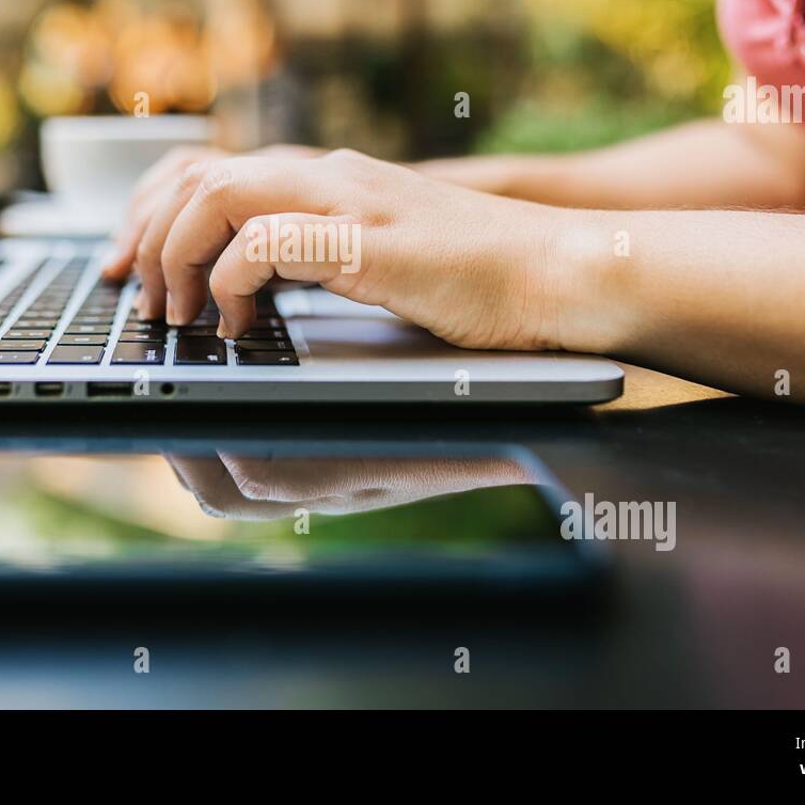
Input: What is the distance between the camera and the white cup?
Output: 70.4 centimetres
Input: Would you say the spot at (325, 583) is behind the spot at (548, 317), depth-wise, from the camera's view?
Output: no
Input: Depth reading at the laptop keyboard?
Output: 40.7 centimetres
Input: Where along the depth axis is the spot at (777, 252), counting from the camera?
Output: 38.4 centimetres
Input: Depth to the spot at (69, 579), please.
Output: 29.5 centimetres
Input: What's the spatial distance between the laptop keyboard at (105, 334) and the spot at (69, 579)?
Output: 12.2 centimetres
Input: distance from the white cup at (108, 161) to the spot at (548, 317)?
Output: 35.6 centimetres
